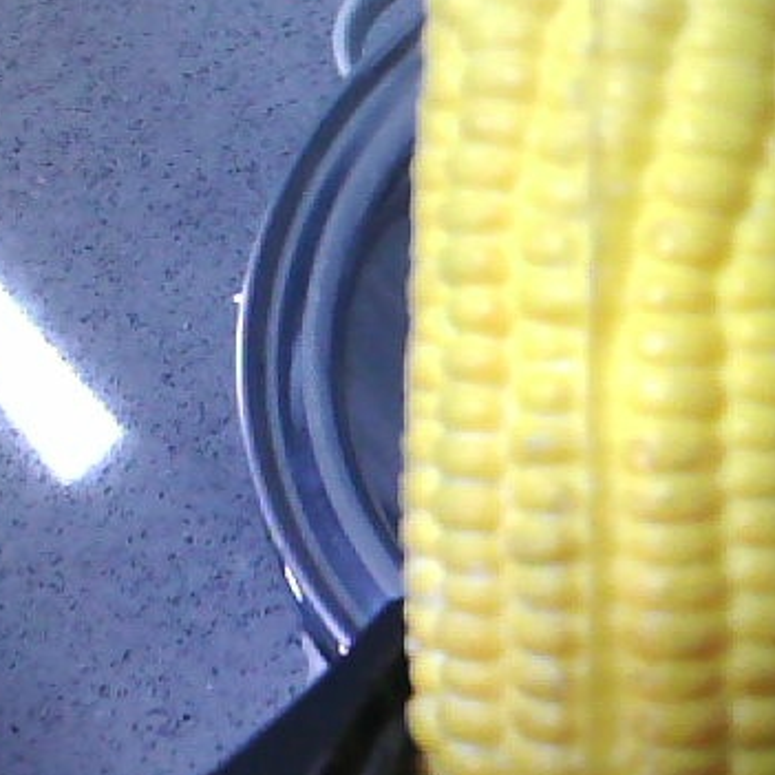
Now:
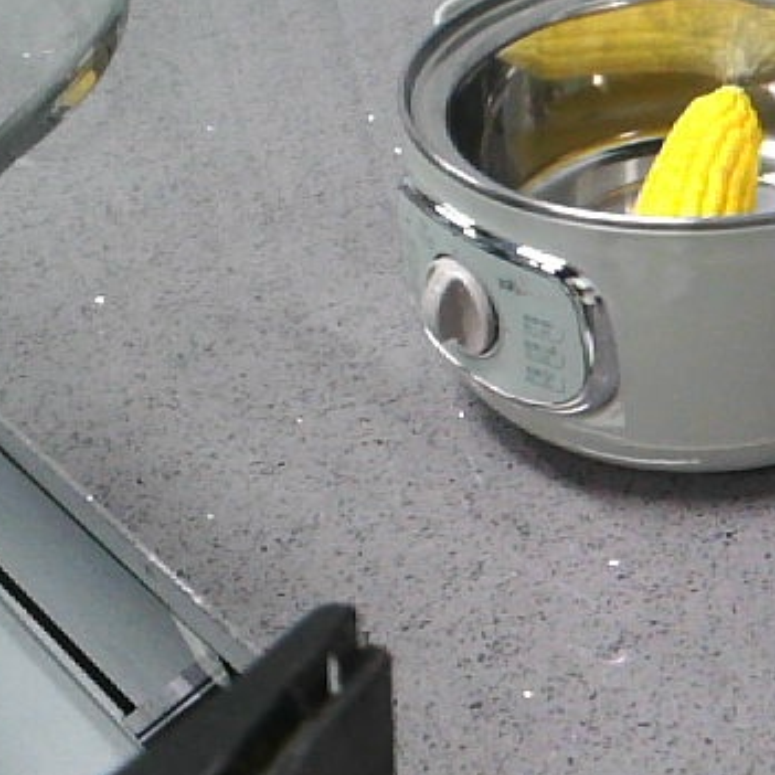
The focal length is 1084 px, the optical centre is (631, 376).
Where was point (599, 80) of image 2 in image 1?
hidden
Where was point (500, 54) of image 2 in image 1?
hidden
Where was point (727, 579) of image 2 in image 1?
out of view
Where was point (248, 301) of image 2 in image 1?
[150, 383]
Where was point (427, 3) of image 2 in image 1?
out of view
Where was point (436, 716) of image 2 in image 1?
out of view
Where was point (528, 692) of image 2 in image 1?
out of view
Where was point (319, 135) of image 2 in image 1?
[250, 43]
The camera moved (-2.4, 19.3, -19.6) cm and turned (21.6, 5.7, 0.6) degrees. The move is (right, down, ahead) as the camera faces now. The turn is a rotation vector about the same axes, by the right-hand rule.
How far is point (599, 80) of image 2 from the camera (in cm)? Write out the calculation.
Match in image 1: hidden, so can't triangulate
Depth: about 52.7 cm
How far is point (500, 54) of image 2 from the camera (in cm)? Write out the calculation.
Match in image 1: hidden, so can't triangulate
Depth: about 48.9 cm
